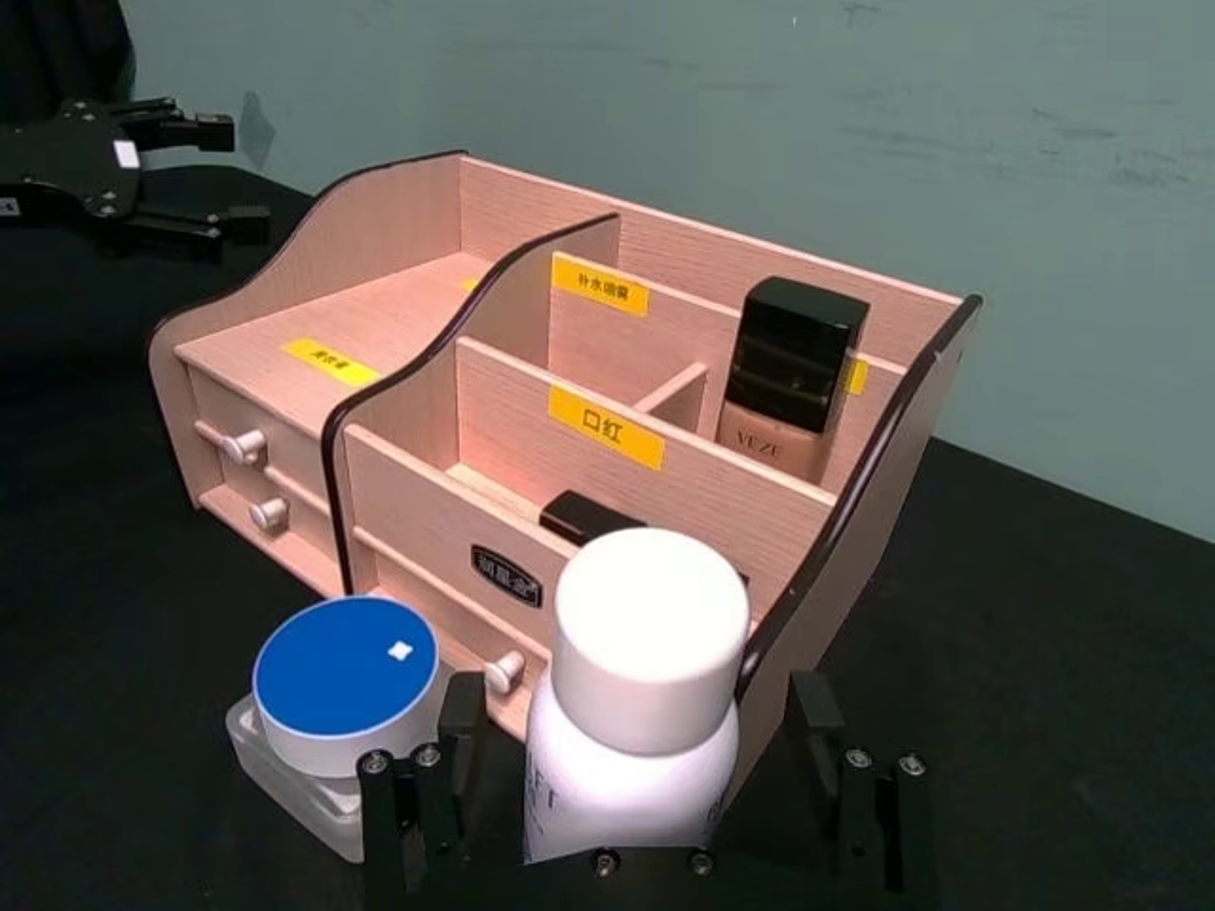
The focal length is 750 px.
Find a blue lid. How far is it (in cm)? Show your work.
Location: (348, 665)
Endpoints: (255, 666), (437, 666)
Apparent span = 437 - 255 = 182 px
Actual span ≈ 5.3 cm
Distance = focal length × actual span / apparent span = 750 × 5.3 / 182 = 21.8 cm
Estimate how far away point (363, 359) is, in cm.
31.8
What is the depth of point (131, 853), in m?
0.23
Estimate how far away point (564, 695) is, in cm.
13.6
